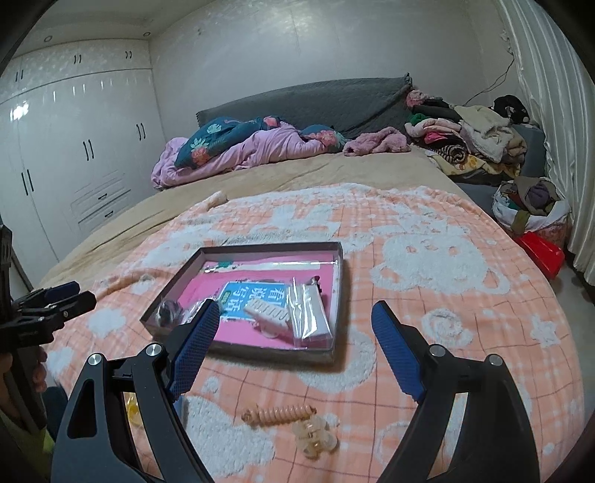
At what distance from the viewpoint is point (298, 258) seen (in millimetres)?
431

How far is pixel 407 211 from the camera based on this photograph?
548mm

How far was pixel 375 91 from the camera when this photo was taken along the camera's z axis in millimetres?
1548

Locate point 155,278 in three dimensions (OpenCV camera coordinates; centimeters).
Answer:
(-31.9, 7.7, 44.8)

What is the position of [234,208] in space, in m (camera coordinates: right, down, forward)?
(-0.212, -0.124, 0.772)

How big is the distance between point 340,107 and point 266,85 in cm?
82.4

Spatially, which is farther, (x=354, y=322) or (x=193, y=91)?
(x=193, y=91)

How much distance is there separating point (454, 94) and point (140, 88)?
11.423ft

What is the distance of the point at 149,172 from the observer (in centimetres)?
227.9

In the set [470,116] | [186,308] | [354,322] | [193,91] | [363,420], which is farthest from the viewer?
[193,91]

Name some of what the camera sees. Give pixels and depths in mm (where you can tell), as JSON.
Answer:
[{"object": "orange spiral hair tie", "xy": [277, 413]}, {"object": "box", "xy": [260, 349], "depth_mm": 239}]

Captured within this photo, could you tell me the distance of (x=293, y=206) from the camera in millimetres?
684

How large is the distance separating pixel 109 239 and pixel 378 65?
2391mm

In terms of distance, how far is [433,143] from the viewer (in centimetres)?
121.7

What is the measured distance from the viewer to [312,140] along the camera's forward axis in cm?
143.3

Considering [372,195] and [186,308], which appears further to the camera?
[372,195]

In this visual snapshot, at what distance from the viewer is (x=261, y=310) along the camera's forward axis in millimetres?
287

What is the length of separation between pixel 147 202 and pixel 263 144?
87.9 centimetres
